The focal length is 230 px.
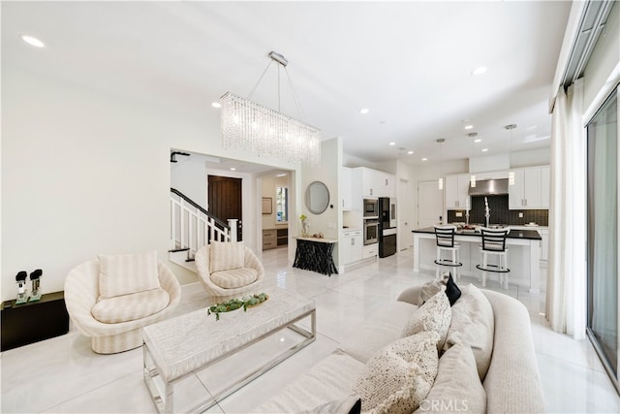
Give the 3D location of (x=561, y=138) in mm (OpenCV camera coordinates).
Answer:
(2703, -740, 2488)

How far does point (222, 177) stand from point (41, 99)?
14.2 feet

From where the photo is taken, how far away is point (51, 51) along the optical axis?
2189 millimetres

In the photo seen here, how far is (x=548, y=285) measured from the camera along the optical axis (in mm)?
2676

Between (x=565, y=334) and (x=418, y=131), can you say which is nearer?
(x=565, y=334)

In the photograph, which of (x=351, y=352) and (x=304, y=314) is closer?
(x=351, y=352)

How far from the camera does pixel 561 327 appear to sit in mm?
2484

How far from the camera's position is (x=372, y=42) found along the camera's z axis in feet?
6.91

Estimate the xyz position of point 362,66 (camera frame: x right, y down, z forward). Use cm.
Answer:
(56, -150, 247)

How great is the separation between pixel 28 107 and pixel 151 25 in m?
1.89

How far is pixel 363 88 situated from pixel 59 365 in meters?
4.17

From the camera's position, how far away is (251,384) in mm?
1810

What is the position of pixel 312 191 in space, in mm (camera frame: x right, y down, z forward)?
(57, -367, 5473)

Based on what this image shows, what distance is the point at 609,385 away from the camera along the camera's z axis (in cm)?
177

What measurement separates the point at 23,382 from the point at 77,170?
6.99ft

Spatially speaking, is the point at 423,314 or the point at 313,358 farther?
the point at 313,358

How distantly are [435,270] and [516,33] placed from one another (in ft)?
13.7

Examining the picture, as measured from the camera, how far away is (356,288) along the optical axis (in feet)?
12.9

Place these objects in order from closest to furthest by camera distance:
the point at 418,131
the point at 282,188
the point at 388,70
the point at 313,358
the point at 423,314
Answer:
the point at 423,314 < the point at 313,358 < the point at 388,70 < the point at 418,131 < the point at 282,188

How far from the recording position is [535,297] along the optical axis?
11.5 ft

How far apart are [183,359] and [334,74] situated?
9.61 ft

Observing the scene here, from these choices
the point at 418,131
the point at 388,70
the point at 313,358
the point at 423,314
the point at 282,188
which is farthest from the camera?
the point at 282,188

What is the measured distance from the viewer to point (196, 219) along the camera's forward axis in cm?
416
